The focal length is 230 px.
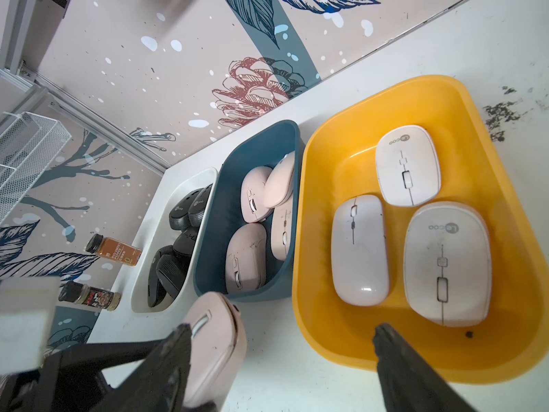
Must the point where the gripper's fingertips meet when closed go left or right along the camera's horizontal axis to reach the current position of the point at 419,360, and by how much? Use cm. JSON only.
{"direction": "right", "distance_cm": 4.1}

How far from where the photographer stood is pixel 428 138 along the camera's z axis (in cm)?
23.2

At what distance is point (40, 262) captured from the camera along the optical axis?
1.950ft

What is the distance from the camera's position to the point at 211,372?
145mm

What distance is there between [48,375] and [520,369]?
0.268 meters

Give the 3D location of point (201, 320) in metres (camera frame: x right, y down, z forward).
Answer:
(-0.052, 0.076, 0.167)

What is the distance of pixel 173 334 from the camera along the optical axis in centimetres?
8.7

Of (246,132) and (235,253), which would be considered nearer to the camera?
(235,253)

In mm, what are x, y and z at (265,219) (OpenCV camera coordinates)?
(-14, 19, 365)

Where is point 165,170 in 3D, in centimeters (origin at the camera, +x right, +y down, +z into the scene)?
(-39.6, -12.2, 85.5)

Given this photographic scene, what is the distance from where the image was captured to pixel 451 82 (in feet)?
0.659

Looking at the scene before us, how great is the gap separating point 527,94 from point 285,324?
0.336m

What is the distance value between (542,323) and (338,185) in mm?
217

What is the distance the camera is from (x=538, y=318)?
0.115 meters

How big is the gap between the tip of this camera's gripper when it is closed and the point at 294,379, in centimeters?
18.4

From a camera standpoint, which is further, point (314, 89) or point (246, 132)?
point (246, 132)

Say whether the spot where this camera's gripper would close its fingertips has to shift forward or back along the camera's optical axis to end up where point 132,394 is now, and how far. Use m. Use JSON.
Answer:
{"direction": "back", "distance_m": 0.032}

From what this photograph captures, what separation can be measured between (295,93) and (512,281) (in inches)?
19.68

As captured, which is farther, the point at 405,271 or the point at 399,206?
the point at 399,206

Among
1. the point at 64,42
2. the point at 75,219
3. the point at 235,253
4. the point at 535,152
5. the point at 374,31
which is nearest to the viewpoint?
the point at 535,152

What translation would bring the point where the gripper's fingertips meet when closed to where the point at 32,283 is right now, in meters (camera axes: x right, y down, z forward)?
(-0.113, -0.017, 0.012)

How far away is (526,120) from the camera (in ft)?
0.686

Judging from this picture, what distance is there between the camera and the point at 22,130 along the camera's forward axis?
56.6 centimetres

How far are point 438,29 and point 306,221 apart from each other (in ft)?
1.127

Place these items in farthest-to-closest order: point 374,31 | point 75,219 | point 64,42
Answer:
point 75,219, point 64,42, point 374,31

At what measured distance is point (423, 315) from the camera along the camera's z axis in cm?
18.1
